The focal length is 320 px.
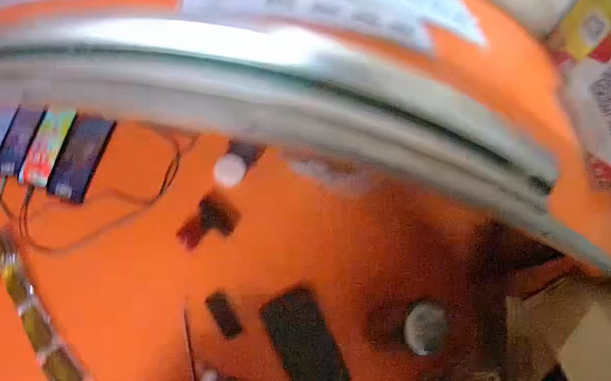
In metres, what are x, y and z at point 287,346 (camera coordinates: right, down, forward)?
(-0.018, 0.216, 0.406)

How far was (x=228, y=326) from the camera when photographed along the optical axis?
398 mm

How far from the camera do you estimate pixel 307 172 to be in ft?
1.61

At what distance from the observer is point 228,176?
0.47 m

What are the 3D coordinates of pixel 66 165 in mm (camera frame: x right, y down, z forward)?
(-384, -54, 412)

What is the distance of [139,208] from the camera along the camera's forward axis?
42.5cm

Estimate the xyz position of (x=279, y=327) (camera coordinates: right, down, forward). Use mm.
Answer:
(-32, 191, 416)

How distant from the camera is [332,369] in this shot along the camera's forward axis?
1.306 ft

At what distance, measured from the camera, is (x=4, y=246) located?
1.063ft

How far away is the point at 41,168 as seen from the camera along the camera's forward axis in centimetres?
39.4

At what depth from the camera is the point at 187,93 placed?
6.75 inches

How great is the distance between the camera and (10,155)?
1.257ft
